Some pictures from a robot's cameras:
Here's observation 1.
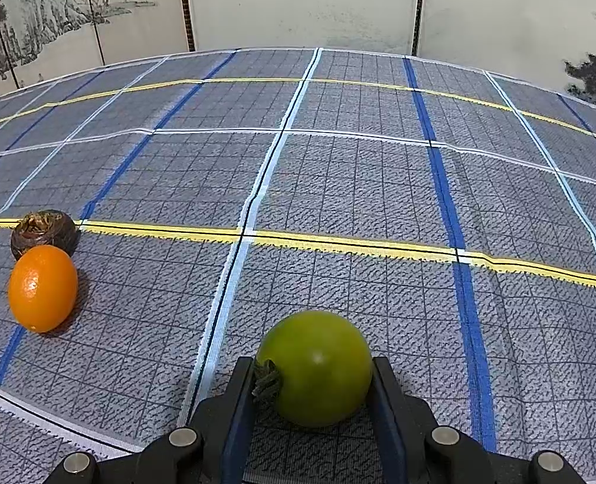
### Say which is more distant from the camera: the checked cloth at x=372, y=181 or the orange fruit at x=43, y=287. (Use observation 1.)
The checked cloth

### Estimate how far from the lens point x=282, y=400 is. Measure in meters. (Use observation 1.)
0.098m

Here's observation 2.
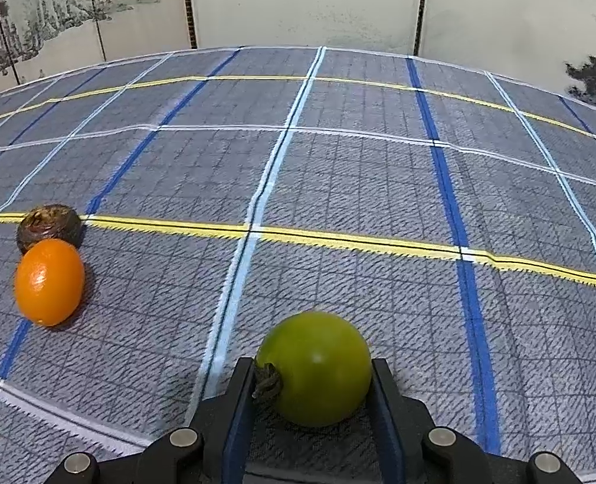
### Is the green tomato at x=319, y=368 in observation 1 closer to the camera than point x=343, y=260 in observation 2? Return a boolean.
True

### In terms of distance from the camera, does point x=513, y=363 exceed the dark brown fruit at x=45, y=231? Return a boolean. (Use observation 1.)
False

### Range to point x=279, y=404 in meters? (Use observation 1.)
0.100m

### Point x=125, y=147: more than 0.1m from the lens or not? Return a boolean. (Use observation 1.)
True

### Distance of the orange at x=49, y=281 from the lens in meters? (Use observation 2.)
0.127m

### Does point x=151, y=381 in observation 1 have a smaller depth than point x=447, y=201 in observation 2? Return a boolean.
True

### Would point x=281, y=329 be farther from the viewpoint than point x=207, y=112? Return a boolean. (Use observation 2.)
False

